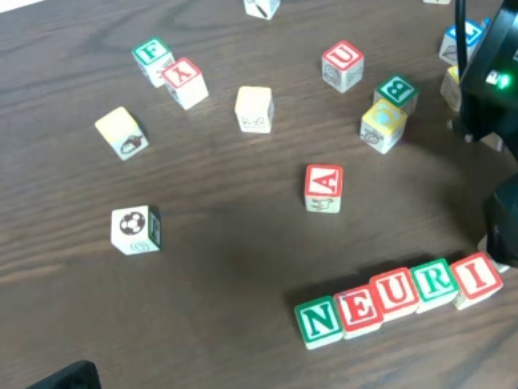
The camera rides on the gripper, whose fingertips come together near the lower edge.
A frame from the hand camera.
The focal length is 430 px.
Does the TCP fall short of the cube at [135, 224] after 50 centimetres along its heading? Yes or no?

No

For alignment with the green block at [321, 327], is a left correction of the hand required? Yes or no?

No

Which way to the cube at [135, 224] from the tool tip, left or right?

left

